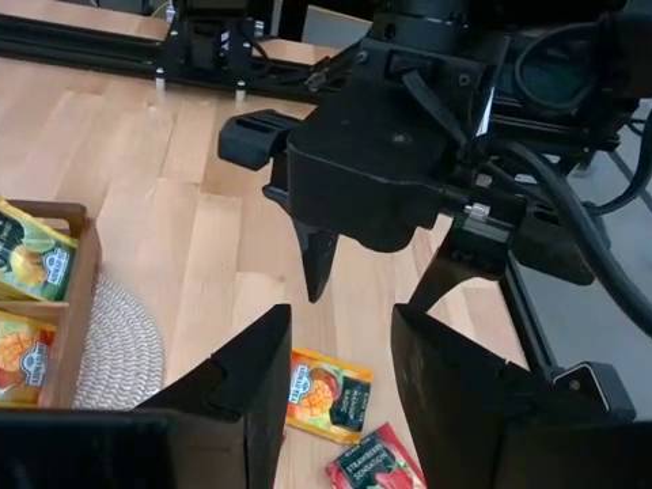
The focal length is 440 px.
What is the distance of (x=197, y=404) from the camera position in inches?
2.33

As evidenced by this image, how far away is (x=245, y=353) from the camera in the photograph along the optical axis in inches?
3.04

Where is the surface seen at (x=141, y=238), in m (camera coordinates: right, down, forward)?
(-0.179, -0.006, 0.414)

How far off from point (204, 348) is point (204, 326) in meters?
0.020

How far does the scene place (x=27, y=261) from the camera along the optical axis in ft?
0.954

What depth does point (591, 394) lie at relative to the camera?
371 mm

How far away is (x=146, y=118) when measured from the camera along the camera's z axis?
0.531m

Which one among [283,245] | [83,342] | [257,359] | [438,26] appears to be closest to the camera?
[257,359]

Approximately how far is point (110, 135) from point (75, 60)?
0.156 m

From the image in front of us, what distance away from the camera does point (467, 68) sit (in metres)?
0.171

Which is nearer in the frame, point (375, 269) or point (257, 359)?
point (257, 359)

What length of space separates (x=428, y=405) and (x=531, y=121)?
0.727 m

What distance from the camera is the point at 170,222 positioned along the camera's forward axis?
17.19 inches

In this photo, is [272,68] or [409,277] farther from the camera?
[272,68]

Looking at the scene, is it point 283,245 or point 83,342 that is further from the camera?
point 283,245

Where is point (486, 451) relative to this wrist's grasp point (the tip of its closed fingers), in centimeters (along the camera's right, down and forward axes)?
(2.1, 0.9, -4.7)

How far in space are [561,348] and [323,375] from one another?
1398 millimetres

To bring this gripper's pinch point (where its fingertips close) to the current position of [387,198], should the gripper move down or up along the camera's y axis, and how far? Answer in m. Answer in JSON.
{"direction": "up", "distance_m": 0.035}

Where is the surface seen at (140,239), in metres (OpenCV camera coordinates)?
(-0.180, -0.005, 0.413)

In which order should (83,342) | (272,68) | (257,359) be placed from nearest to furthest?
(257,359) → (83,342) → (272,68)

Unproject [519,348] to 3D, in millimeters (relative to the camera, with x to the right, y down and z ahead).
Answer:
(188, 102, 443)

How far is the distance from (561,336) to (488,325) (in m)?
1.284

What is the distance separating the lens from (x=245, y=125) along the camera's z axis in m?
0.226

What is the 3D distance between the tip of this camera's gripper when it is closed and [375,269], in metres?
0.356

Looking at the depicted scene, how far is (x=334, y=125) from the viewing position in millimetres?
162

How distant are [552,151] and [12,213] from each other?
0.728 meters

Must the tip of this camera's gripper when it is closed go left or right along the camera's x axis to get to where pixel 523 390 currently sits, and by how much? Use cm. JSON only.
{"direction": "right", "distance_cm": 2.7}
